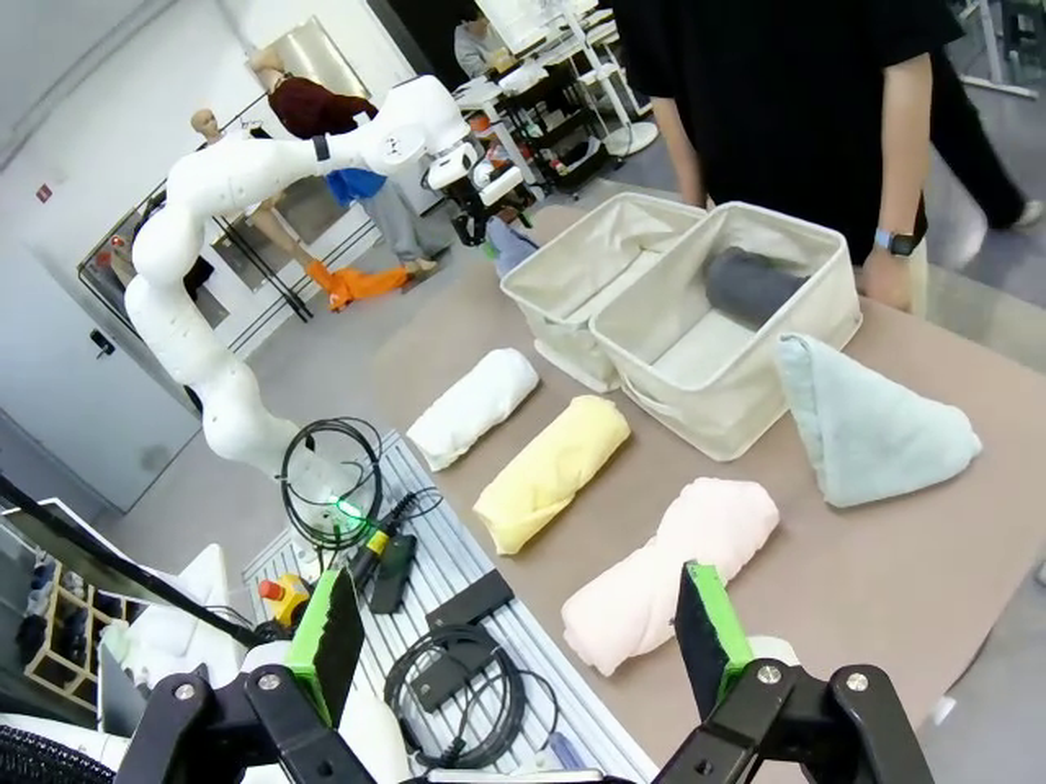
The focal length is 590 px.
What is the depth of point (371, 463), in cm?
116.8
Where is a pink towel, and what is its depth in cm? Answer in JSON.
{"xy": [721, 521], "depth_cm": 54.7}
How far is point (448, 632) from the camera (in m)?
0.86
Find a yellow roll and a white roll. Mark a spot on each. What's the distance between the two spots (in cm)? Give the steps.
Yellow roll: at (564, 456), depth ~ 71.4 cm
White roll: at (487, 392), depth ~ 87.4 cm
Offset in the image plane ~ 13.0 cm
Depth offset = 87.4 - 71.4 = 16.0 cm
Distance = sqrt(offset in the image plane**2 + depth offset**2) = sqrt(13.0**2 + 16.0**2) = 20.6 cm
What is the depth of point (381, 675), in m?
0.89
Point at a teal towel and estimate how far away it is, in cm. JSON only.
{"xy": [880, 441], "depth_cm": 48.3}
